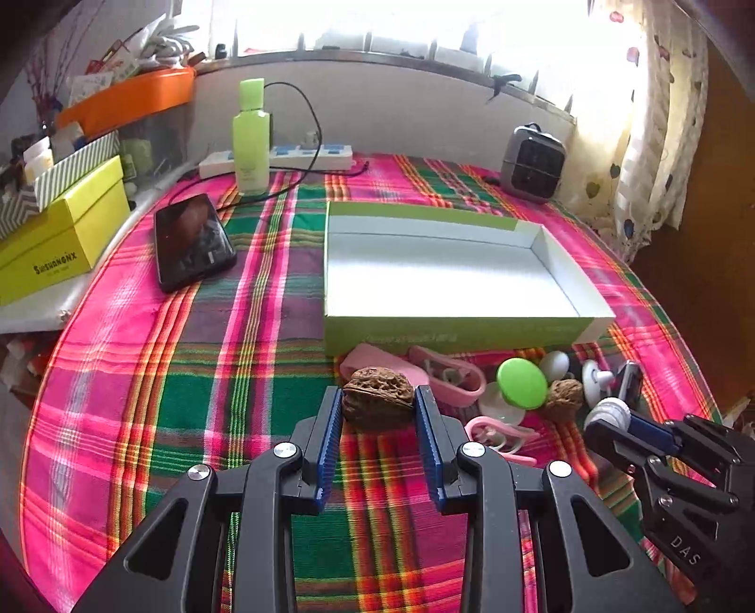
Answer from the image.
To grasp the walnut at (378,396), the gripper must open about 2.8 centimeters.
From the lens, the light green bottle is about 25.8 centimeters away.
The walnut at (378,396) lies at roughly 10.7 centimeters from the camera.
